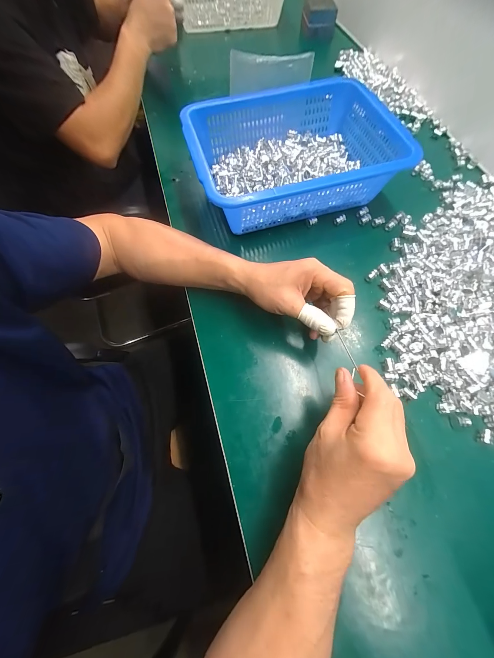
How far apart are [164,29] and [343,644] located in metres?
0.877

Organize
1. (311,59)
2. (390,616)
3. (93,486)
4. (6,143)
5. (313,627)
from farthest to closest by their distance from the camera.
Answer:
(6,143), (311,59), (93,486), (390,616), (313,627)

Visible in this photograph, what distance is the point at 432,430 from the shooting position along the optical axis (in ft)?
0.993

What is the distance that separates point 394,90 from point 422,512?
764 mm

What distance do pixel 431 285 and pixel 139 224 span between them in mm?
406

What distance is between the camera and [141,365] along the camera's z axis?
1.802ft

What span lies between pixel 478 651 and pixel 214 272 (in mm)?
445

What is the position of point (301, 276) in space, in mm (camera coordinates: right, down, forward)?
(59, -56, 282)

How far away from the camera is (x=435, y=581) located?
0.821 ft

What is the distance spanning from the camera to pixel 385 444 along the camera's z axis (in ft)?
0.618

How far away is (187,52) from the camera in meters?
0.624

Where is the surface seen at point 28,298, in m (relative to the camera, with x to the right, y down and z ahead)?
(-0.215, -0.030, 0.258)

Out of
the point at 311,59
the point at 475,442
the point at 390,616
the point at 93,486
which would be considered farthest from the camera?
the point at 311,59

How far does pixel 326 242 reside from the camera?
41.5 cm

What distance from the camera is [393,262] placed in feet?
1.268

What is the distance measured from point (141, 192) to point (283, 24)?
1.873ft

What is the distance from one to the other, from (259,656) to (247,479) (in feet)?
0.391

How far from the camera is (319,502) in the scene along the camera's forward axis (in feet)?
0.676

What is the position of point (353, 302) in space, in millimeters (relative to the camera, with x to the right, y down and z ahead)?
(112, -28, 277)

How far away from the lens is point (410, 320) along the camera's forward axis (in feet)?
1.144

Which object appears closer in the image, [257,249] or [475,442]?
[475,442]

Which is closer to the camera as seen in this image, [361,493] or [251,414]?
[361,493]

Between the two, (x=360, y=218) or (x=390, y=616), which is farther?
(x=360, y=218)
